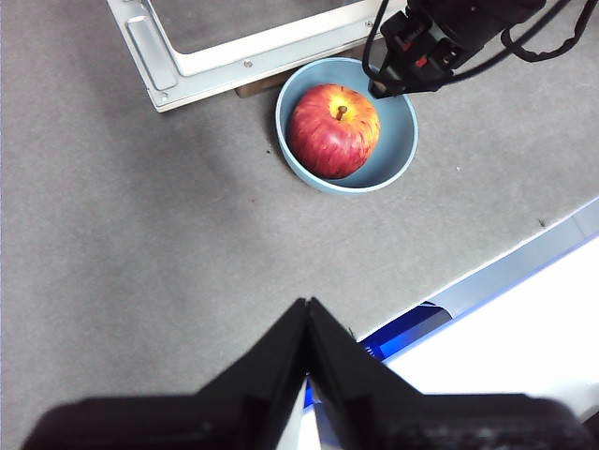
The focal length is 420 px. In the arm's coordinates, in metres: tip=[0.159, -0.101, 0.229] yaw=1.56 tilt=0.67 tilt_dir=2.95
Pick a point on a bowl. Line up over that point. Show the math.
Bowl: at (398, 155)
Where the gripper would land: (269, 341)
Offset right in the picture ~ 0.103 m
Offset up in the picture ~ 0.148 m
Picture right, in the arm's axes = (cos(yaw), sin(yaw)) = (cos(1.56), sin(1.56)) = (0.011, 1.000)
Picture up, in the arm's axes = (-sin(yaw), cos(yaw)) = (-1.000, 0.011)
Move = offset right * picture right + offset up * picture up = 0.103 * (0.011, 1.000) + 0.148 * (-1.000, 0.011) = (-0.147, 0.105) m
Goal = tip + move = (0.159, -0.101) + (-0.147, 0.105) = (0.012, 0.004) m
Length of the move = sqrt((-0.147)**2 + 0.105**2) = 0.181 m
Lined up to begin with (within 0.02 m)? 0.181 >= 0.02, so no
